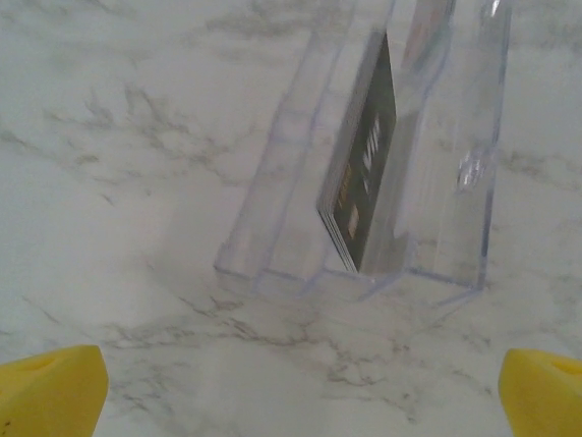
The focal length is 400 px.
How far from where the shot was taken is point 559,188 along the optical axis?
234 mm

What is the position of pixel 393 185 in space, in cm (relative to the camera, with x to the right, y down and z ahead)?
(6.1, -2.0, 23.8)

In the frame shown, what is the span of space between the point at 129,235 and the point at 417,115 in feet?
0.635

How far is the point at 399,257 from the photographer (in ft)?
0.718

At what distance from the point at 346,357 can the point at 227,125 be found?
0.158m

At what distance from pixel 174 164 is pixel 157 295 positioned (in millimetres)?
82

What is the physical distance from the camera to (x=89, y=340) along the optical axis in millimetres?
204

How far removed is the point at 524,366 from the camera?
8.3cm

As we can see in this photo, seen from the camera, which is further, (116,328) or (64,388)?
(116,328)

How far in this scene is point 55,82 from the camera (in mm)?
279

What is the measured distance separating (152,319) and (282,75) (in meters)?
0.178

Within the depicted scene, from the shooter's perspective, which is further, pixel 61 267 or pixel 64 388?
pixel 61 267

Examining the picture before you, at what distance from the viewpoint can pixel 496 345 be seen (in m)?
0.198

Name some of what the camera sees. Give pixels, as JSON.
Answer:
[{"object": "clear acrylic stand", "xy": [454, 138]}]

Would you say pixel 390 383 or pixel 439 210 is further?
pixel 439 210

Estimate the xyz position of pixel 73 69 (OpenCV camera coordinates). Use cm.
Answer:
(-15.4, -10.5, 28.4)

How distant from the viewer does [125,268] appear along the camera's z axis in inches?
8.66

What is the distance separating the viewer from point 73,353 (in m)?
0.085
